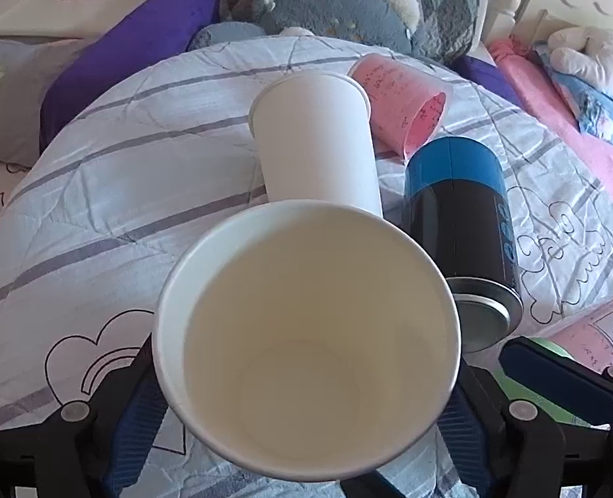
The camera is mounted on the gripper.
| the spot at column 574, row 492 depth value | 15.3 centimetres |
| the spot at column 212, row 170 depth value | 23.3 centimetres |
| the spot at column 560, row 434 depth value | 6.5 centimetres |
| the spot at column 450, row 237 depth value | 17.3 centimetres |
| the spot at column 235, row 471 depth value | 14.0 centimetres |
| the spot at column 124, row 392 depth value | 8.1 centimetres |
